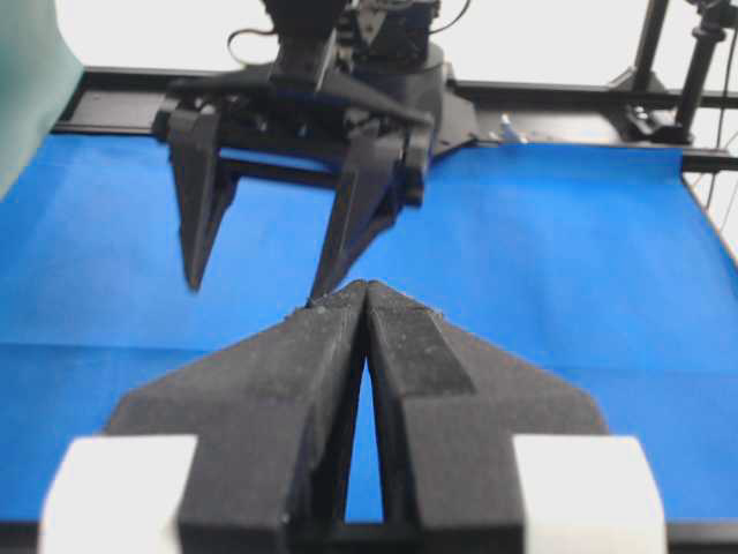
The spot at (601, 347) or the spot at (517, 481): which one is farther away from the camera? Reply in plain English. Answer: The spot at (601, 347) is further.
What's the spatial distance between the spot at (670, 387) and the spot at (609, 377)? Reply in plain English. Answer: About 41 mm apart.
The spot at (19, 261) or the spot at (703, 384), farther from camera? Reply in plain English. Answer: The spot at (19, 261) is deeper.
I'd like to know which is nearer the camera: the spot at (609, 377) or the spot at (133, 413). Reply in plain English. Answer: The spot at (133, 413), it seems.
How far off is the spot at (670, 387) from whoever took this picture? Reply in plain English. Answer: Its depth is about 499 mm.
